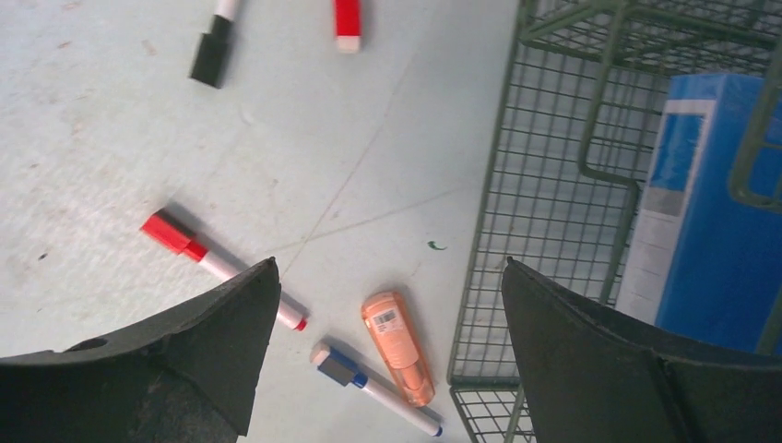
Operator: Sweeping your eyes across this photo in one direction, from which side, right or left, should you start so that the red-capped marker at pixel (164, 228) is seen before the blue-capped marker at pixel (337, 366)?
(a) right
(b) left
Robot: (b)
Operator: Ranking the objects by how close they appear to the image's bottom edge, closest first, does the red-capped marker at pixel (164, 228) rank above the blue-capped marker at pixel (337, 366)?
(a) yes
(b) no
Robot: (b)
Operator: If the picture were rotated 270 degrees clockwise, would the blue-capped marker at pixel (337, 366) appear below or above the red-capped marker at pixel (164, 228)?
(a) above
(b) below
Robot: (a)
